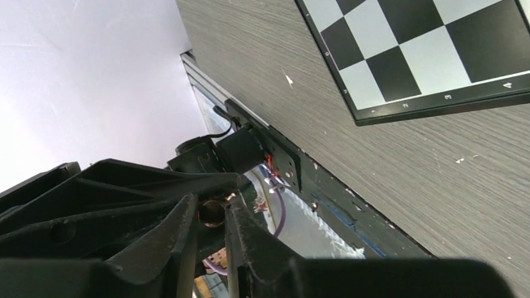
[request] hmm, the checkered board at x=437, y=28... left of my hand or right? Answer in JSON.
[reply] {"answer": "right"}
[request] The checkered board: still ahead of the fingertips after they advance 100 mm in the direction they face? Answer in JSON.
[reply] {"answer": false}
